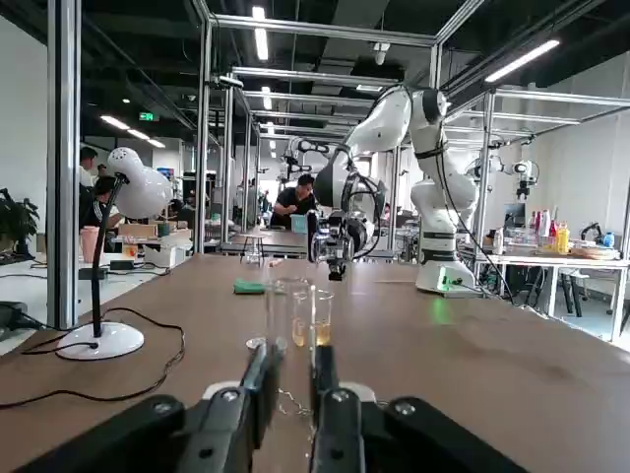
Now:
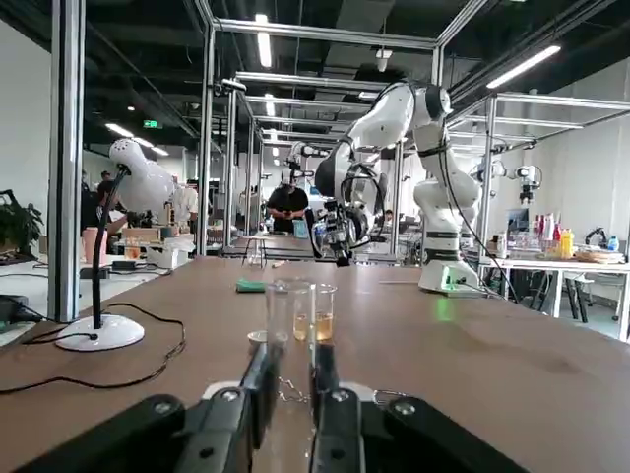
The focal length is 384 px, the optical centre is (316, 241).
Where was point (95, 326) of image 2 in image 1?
[95, 335]
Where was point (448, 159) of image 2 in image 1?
[445, 161]
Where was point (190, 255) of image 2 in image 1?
[188, 253]
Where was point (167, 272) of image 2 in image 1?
[165, 272]
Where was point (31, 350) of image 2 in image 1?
[32, 360]
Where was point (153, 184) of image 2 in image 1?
[150, 191]
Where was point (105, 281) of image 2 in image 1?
[103, 282]
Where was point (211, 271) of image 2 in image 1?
[208, 271]
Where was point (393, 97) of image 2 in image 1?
[390, 102]
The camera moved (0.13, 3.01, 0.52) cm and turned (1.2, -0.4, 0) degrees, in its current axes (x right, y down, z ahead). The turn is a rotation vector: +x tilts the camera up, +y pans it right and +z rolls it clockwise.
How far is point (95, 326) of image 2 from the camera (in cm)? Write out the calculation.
Match in image 1: (95, 335)
Lens distortion: small
Corrected for the turn = (95, 335) rotated by (-1.2, 0.4, 0) degrees = (97, 343)
Shift in y = 343 - 326 = 17 px
Pixels from centre = 343 - 241 = 102 px
Depth = (focal length · move down - pixels from centre · move ahead) / shift = (384 · 3.01 - 102 · 0.52) / 17 = (1155.84 - 53.04) / 17 = 1102.8 / 17 = 64.9 cm
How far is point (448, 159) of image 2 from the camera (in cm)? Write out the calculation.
Match in image 1: (445, 161)
Lens distortion: small
Corrected for the turn = (445, 161) rotated by (-1.2, 0.4, 0) degrees = (447, 169)
Shift in y = 169 - 159 = 10 px
Pixels from centre = 169 - 241 = -72 px
Depth = (focal length · move down - pixels from centre · move ahead) / shift = (384 · 3.01 - (-72) · 0.52) / 10 = (1155.84 - (-37.44)) / 10 = 1193.28 / 10 = 119.3 cm
